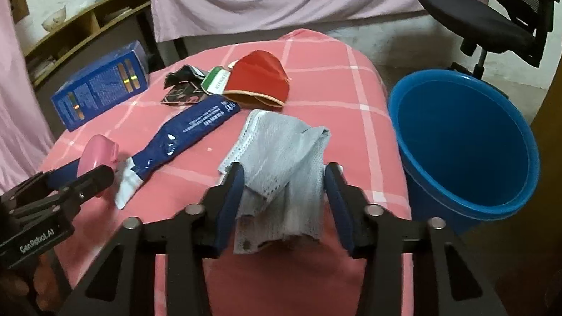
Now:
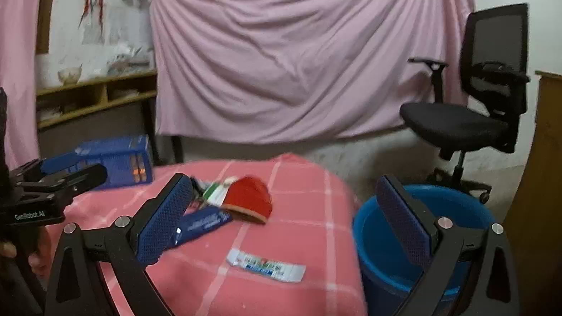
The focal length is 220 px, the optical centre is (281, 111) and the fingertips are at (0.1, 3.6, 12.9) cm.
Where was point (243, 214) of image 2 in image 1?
[253, 100]
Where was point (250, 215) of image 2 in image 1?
[262, 99]
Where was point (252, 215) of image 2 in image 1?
[265, 99]
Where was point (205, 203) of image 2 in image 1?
[205, 95]
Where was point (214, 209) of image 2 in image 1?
[216, 99]
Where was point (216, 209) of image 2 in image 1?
[218, 99]
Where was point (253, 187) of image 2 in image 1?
[263, 65]
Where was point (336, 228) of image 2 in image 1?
[372, 111]
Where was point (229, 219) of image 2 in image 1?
[236, 109]
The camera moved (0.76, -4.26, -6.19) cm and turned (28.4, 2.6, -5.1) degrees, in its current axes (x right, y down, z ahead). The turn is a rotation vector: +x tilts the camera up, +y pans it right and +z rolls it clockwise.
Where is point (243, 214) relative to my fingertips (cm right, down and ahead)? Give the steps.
Match in image 1: (253, 100)
Lens distortion: small
Corrected for the turn = (253, 100) rotated by (-28.4, -2.6, 5.1) degrees = (235, 213)
Parallax in x = 235 - 243 = -8 px, too small to triangulate
Depth ≈ 25.9 cm
Right of the camera ≈ -4.9 cm
Down from the camera ≈ 13.3 cm
From the fingertips = (right, down, depth) - fingertips = (-4.9, 13.3, 25.9) - (0.1, 3.6, 12.9) = (-5.0, 9.7, 13.0) cm
Between the fingers? no
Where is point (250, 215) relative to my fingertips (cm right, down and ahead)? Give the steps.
Match in image 1: (262, 99)
Lens distortion: small
Corrected for the turn = (262, 99) rotated by (-28.4, -2.6, 5.1) degrees = (245, 213)
Parallax in x = 245 - 250 = -5 px, too small to triangulate
Depth ≈ 25.8 cm
Right of the camera ≈ -3.9 cm
Down from the camera ≈ 13.3 cm
From the fingertips = (right, down, depth) - fingertips = (-3.9, 13.3, 25.8) - (0.1, 3.6, 12.9) = (-4.0, 9.7, 12.9) cm
Between the fingers? no
